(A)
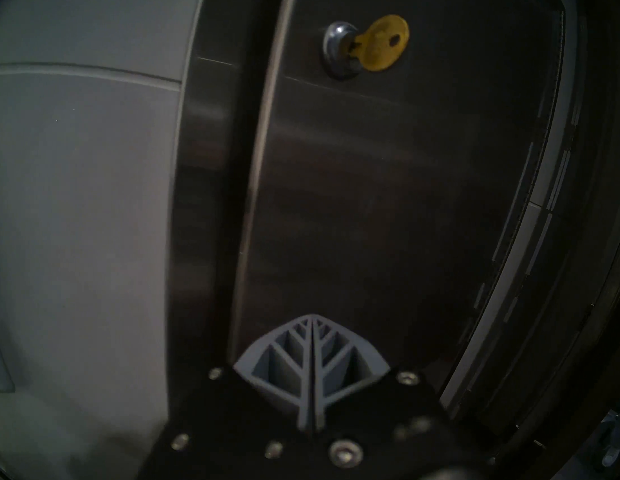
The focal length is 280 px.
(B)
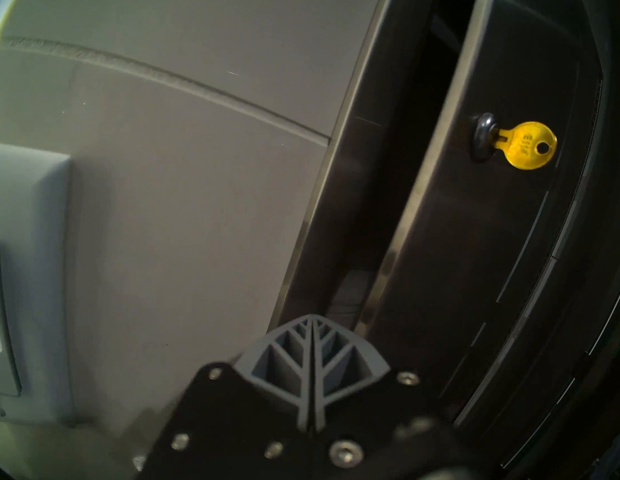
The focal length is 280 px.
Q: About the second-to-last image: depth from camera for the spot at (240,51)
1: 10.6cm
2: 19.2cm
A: 1
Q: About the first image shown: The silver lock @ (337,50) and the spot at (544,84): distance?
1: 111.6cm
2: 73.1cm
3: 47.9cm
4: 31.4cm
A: 4
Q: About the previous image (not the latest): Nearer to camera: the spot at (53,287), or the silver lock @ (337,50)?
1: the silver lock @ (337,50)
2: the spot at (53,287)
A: 2
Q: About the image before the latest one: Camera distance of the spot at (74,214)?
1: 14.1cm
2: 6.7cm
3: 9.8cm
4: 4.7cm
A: 3
